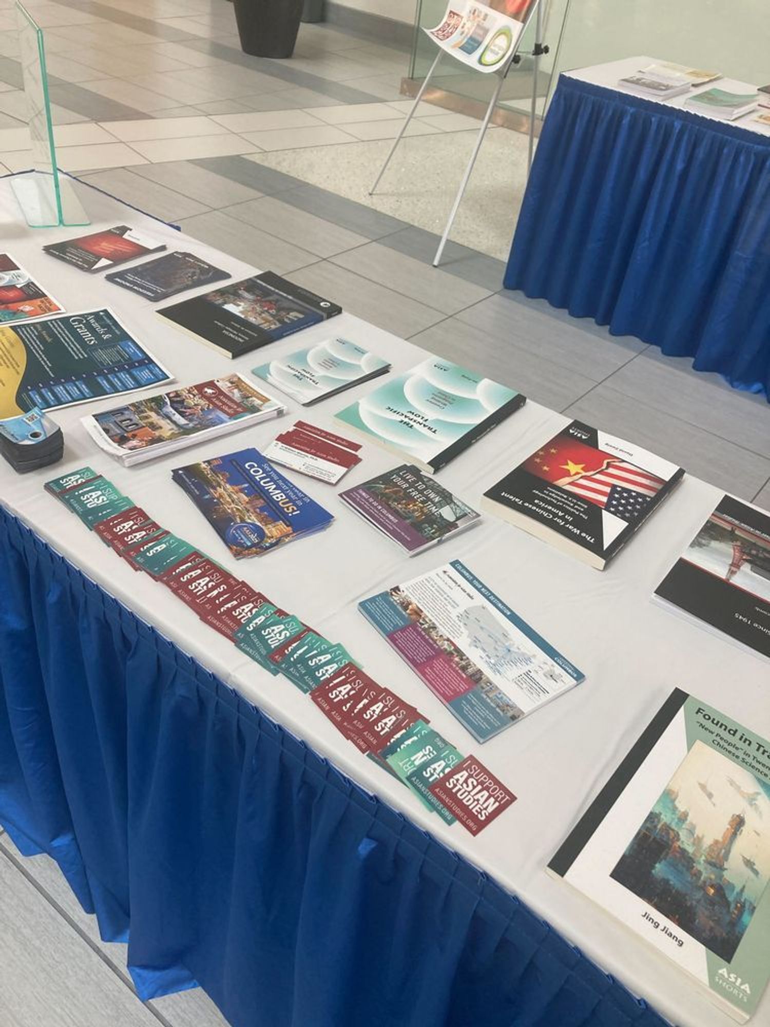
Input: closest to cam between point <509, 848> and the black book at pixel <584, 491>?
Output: Point <509, 848>
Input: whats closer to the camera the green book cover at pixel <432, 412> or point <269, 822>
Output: Point <269, 822>
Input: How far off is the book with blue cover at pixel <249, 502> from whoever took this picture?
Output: 5.1 ft
